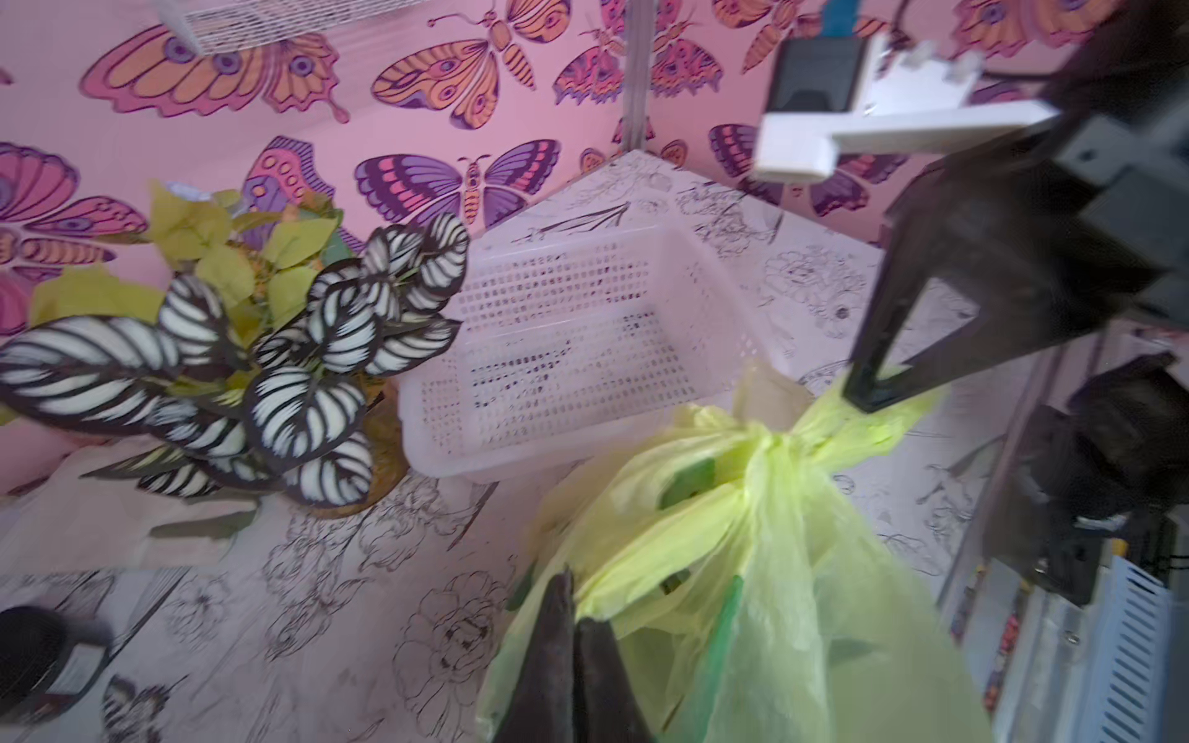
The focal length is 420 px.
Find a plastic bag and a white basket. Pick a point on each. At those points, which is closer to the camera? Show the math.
Plastic bag: at (753, 579), depth ≈ 13.0 cm
White basket: at (609, 326), depth ≈ 56.7 cm
Depths: 13.0 < 56.7
Closer to the camera: plastic bag
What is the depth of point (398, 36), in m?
0.523
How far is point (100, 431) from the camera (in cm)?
18.4
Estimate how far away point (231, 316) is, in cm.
26.0
